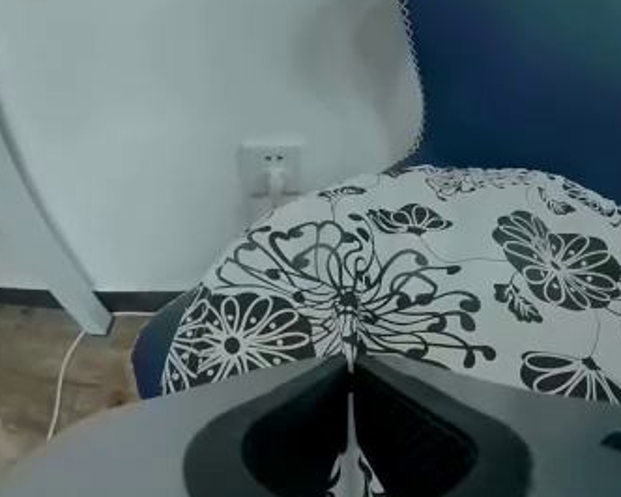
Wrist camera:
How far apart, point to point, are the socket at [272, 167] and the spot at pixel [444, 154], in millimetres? about 242 mm
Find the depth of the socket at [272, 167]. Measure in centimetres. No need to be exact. about 41 cm
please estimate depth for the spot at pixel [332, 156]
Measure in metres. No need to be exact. about 0.40 m
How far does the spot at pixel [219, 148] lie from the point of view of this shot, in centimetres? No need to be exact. about 38 cm
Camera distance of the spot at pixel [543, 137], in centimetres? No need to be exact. about 21 cm
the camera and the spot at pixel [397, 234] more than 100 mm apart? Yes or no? yes
